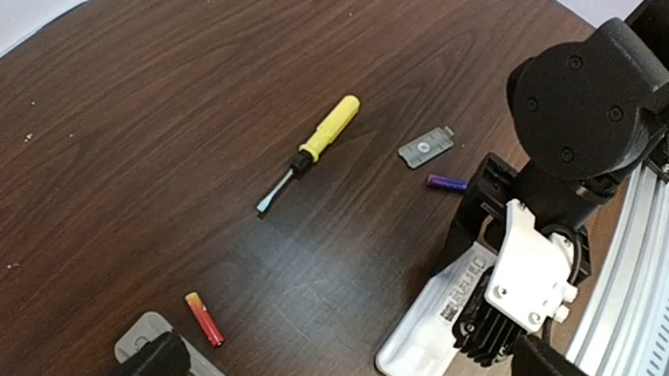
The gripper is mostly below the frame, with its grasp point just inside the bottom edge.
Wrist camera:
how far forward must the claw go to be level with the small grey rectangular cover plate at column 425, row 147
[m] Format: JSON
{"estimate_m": 0.286}
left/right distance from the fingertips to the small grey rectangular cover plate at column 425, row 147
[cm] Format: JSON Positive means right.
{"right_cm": 7.4}
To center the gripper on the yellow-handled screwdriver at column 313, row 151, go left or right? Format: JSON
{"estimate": "left"}
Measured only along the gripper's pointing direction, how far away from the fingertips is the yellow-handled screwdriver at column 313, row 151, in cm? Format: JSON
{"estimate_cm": 25.1}
